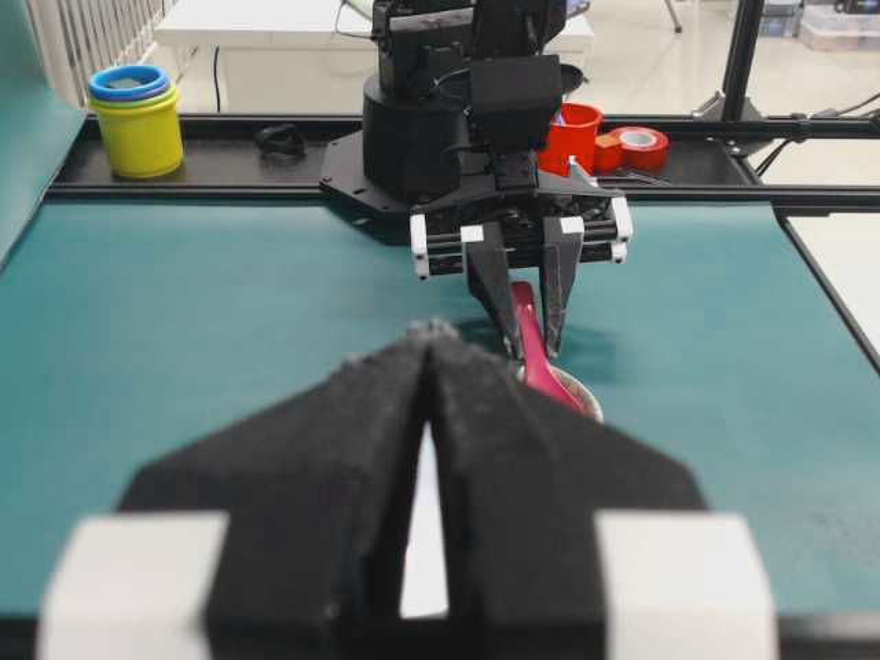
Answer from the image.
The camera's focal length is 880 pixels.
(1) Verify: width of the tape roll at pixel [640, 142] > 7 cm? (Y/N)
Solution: N
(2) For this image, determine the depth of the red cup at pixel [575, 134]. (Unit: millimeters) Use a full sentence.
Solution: The estimated depth of the red cup at pixel [575, 134] from the camera is 810 mm.
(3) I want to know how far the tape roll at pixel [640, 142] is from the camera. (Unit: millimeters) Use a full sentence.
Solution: The camera sees the tape roll at pixel [640, 142] at a depth of 872 mm.
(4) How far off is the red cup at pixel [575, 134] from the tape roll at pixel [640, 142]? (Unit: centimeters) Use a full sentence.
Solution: The real-world distance between the tape roll at pixel [640, 142] and the red cup at pixel [575, 134] is approximately 9.7 cm.
